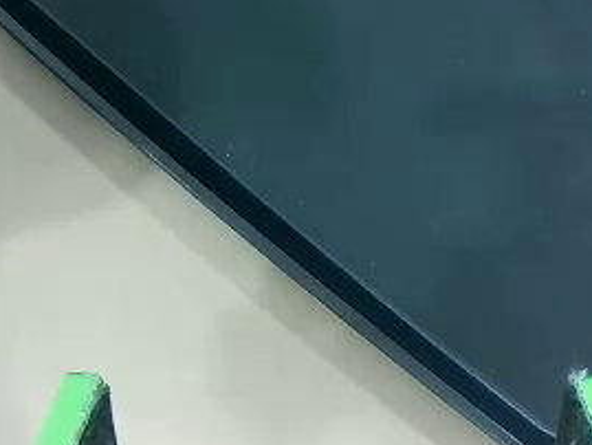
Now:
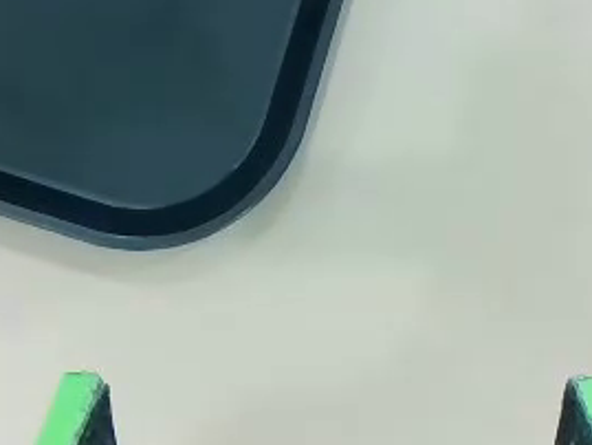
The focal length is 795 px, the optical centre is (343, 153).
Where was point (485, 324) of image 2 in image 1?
out of view
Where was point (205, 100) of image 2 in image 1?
out of view
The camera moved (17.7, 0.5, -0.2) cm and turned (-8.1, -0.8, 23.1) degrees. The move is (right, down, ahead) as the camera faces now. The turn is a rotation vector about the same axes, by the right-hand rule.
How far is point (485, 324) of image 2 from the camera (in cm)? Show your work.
In image 1: out of view, so can't triangulate
Depth by eye ≈ 29.8 cm
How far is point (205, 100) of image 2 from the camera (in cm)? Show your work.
In image 1: out of view, so can't triangulate
Depth by eye ≈ 28.3 cm
